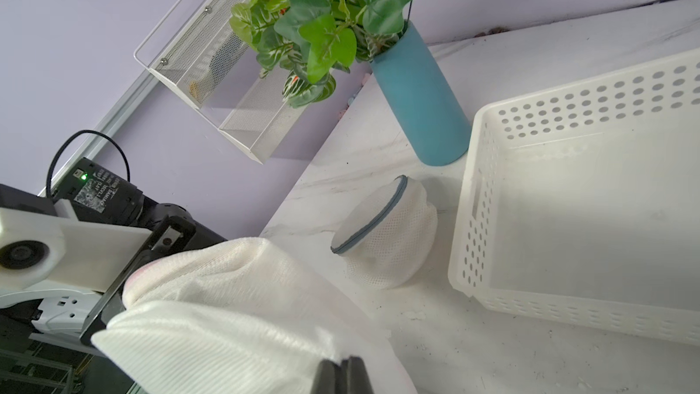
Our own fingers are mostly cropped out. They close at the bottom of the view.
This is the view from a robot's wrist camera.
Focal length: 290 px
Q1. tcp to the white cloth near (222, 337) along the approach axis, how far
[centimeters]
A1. ~0.6 cm.

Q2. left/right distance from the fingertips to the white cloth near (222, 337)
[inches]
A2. 1.5 in left.

